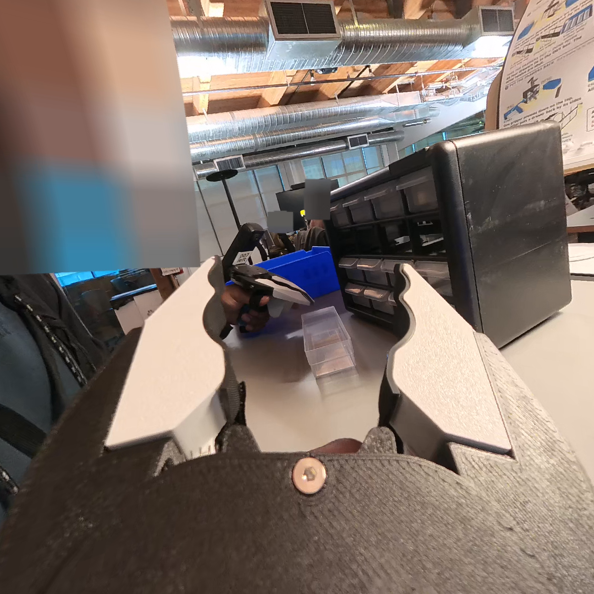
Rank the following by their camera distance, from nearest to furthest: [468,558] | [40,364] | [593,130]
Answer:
1. [468,558]
2. [40,364]
3. [593,130]

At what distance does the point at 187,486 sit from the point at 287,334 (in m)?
0.457

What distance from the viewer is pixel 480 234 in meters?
0.241

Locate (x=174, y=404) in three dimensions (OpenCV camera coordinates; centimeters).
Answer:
(-2.9, 2.5, 6.8)

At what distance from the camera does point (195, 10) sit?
2333mm

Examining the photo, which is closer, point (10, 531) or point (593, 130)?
point (10, 531)

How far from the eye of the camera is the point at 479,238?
241 millimetres

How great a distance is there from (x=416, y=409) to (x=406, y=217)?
0.895ft

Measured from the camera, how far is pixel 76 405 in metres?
0.069

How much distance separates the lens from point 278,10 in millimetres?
2270

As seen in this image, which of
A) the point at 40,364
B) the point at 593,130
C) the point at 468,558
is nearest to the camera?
the point at 468,558

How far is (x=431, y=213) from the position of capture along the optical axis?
264 mm

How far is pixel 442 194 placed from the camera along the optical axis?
232mm

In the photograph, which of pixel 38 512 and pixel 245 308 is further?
pixel 245 308

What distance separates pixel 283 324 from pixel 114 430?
0.498 m

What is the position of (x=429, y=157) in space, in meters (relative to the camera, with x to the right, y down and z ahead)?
(0.116, -0.122, 0.230)

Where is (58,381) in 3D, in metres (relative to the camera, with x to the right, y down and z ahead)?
(-0.213, 0.074, 0.265)

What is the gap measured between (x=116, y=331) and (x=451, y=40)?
6099 millimetres

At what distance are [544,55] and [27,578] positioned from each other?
78.3 centimetres

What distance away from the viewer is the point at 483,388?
0.071 m

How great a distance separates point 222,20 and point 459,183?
309.0cm

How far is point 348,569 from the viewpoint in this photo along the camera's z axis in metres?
0.042

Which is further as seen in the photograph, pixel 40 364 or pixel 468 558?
pixel 40 364
